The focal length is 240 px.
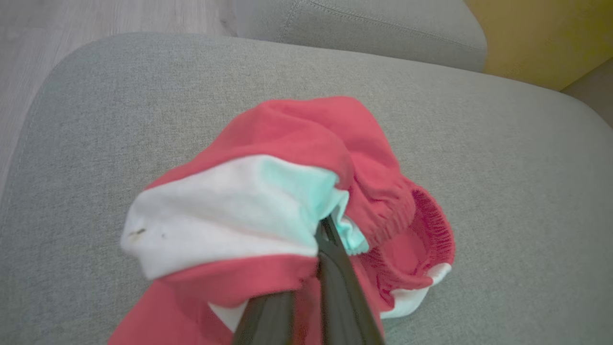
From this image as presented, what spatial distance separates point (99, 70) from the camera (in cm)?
21.6

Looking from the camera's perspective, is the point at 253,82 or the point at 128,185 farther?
the point at 253,82

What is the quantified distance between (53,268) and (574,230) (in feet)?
1.852

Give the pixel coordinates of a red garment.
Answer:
(297, 158)

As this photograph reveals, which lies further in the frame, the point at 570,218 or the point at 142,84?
the point at 570,218

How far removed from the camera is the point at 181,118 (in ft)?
0.704

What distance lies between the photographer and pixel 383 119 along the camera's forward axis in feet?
0.934

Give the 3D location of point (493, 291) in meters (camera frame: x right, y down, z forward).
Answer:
(0.180, 0.115, 0.226)

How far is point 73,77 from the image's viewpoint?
20.9 centimetres

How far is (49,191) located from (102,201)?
0.041 meters

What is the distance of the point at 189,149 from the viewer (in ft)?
0.650

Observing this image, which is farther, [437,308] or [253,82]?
[253,82]

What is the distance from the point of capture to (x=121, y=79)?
0.715 ft

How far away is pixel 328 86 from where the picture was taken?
0.272 m

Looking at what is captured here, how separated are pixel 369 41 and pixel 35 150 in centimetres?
49.1

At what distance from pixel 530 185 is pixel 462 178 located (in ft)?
0.454

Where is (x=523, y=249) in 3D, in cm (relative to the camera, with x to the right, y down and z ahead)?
(25.2, 8.9, 27.1)

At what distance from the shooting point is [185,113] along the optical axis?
218mm
